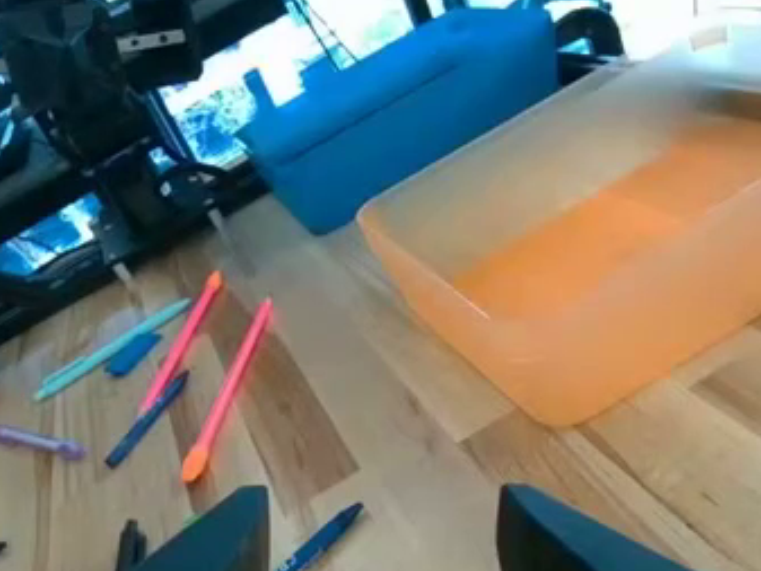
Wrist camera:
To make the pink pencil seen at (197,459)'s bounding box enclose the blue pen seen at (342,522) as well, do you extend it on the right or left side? right
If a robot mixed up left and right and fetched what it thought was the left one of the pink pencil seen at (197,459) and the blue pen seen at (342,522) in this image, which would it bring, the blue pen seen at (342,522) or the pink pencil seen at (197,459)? the blue pen
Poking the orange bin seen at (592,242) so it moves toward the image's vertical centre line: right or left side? right
